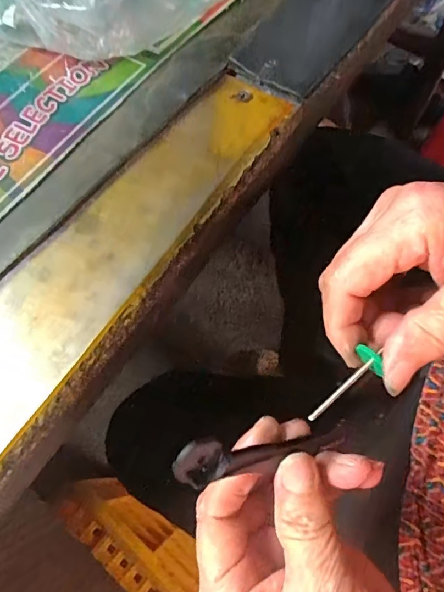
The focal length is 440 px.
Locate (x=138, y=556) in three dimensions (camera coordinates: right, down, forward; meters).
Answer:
(-0.096, 0.300, 0.505)

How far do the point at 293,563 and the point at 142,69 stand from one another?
25.3 cm

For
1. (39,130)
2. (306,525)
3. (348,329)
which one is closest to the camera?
(306,525)

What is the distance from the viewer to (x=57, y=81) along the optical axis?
24.9 centimetres

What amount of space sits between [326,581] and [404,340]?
9.5 centimetres

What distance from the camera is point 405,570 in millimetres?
284

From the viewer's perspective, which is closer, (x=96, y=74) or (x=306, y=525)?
(x=306, y=525)

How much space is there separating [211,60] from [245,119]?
46 millimetres

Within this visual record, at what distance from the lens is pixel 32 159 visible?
22.7cm

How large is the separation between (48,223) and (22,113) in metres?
0.076

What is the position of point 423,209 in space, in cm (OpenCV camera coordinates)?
(7.6, -3.2, 16.5)

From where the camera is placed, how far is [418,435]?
0.296 metres

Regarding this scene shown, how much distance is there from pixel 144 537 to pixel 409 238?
497mm

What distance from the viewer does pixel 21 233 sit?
21.1 cm

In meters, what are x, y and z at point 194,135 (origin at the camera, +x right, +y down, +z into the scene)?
(-0.014, -0.083, 0.227)

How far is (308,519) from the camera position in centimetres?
17.0

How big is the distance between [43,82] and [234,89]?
0.109 meters

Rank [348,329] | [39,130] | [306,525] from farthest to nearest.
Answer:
[39,130] > [348,329] > [306,525]

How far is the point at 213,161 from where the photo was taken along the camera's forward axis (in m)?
0.224

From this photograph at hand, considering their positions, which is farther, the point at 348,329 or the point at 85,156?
the point at 85,156

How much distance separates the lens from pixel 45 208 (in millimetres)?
215

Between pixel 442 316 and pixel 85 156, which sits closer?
pixel 442 316

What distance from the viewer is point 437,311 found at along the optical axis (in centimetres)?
17.4
